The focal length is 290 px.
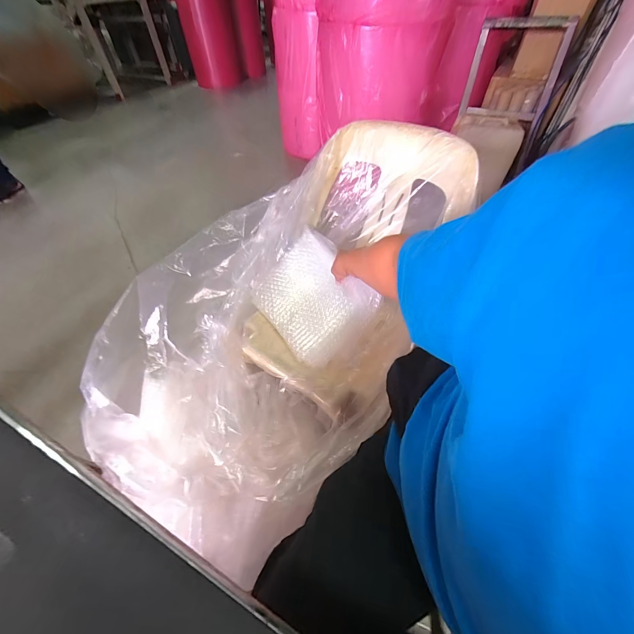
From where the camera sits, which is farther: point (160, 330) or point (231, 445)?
point (160, 330)

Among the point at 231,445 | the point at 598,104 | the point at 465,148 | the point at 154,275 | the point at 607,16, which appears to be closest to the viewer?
the point at 465,148

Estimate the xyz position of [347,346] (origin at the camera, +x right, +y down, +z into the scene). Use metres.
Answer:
(0.068, 0.066, 0.640)

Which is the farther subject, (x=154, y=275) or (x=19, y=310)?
(x=19, y=310)

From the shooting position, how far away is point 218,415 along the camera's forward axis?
24.88 inches

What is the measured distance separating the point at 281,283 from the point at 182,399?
418mm

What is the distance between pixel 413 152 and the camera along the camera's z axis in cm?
60.7

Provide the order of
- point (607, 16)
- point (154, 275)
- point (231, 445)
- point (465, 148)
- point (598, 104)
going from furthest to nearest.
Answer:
point (607, 16), point (598, 104), point (154, 275), point (231, 445), point (465, 148)

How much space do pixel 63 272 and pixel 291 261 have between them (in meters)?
1.31

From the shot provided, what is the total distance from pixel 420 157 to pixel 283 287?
0.41 metres

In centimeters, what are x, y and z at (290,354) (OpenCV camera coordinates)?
(-6.0, 8.7, 65.7)

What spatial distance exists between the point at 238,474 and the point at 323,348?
0.31 meters

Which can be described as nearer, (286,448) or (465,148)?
(465,148)

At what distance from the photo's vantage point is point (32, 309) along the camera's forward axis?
1.30m

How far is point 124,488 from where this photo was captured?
0.59m

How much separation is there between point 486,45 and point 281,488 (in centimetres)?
241.5

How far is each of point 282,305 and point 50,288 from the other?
1340mm

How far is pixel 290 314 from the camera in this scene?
660mm

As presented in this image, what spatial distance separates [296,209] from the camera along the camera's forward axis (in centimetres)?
75.6

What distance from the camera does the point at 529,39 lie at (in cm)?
152.1

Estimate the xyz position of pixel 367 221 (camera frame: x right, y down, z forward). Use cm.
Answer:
(12.0, -22.8, 68.6)

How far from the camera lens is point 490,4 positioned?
5.611 ft

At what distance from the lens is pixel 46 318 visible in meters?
1.29
